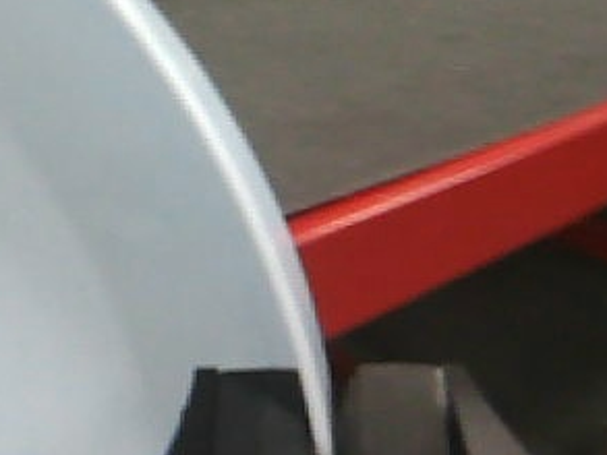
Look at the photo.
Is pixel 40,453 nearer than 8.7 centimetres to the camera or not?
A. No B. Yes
A
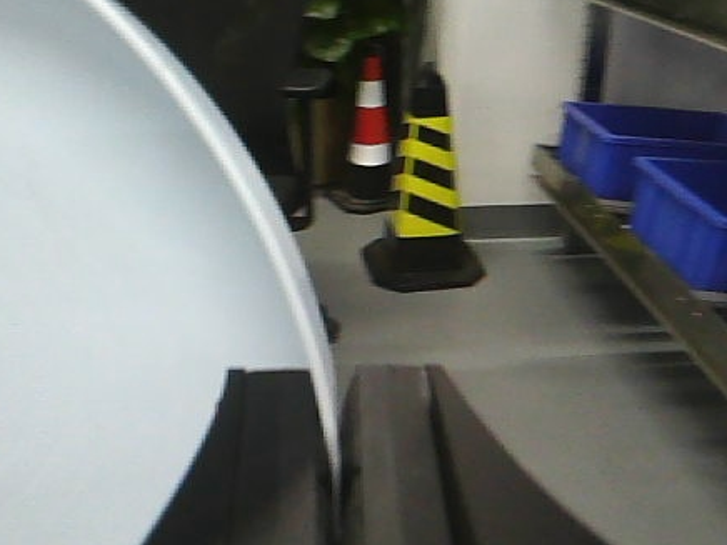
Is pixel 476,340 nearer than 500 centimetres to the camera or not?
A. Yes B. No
A
